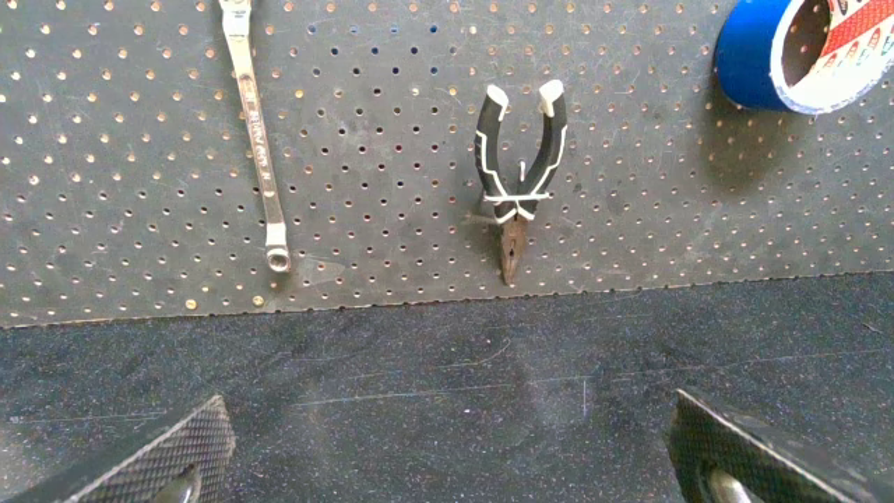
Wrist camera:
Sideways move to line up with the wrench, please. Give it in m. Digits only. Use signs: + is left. +0.127
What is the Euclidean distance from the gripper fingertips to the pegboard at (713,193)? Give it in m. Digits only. 0.366
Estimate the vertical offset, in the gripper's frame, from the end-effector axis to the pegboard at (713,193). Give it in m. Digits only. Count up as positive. -0.046
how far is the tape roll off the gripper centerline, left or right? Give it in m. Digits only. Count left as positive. -0.251
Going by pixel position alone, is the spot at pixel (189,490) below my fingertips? yep
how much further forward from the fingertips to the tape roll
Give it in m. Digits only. 0.284
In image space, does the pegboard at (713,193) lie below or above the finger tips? above
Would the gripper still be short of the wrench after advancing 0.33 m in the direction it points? nope
